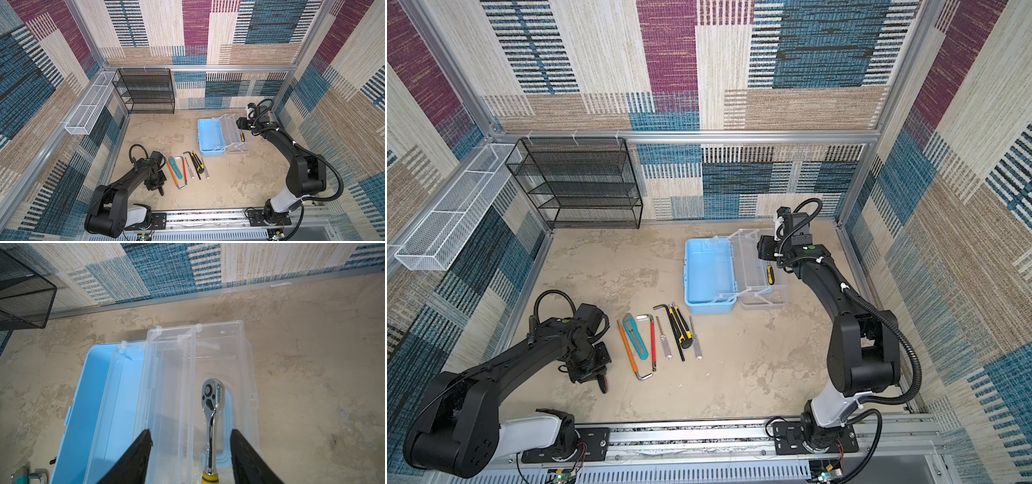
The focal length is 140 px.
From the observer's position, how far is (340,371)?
0.748 feet

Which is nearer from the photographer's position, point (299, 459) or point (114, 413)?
point (299, 459)

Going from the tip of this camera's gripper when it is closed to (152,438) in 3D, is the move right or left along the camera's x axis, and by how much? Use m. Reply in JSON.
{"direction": "left", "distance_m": 0.074}

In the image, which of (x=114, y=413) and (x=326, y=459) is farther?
(x=114, y=413)

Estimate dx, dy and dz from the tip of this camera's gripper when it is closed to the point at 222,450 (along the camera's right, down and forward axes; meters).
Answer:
(0.056, 0.093, 0.140)

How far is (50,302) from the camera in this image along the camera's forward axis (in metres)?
0.37

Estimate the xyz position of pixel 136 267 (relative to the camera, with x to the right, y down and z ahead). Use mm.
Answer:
(-134, -221, 340)

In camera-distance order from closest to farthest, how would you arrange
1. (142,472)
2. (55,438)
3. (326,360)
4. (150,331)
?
(142,472), (150,331), (326,360), (55,438)

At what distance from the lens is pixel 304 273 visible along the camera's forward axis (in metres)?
0.31

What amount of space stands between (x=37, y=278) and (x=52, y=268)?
0.04 metres

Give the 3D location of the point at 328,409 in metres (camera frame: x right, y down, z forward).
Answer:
(0.221, 0.071, 0.216)

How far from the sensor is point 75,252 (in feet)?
1.05

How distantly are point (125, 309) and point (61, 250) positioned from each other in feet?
0.56

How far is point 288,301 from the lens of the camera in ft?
0.94

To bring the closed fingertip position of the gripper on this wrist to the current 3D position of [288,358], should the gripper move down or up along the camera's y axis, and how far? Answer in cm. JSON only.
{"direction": "up", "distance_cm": 5.7}

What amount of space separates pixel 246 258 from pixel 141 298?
305 millimetres

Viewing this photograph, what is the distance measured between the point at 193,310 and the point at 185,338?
0.18 m

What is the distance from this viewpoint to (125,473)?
6.1 cm

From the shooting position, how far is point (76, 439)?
0.25 meters

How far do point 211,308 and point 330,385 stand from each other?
262 millimetres

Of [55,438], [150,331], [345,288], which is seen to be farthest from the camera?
[55,438]

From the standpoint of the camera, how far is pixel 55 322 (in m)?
0.48

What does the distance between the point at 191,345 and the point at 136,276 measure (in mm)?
300

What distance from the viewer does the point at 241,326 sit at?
0.16 meters

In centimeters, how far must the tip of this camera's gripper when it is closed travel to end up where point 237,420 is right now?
17.8

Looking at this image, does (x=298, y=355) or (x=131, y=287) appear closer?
(x=298, y=355)

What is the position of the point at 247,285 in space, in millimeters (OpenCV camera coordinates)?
(143, -179, 339)
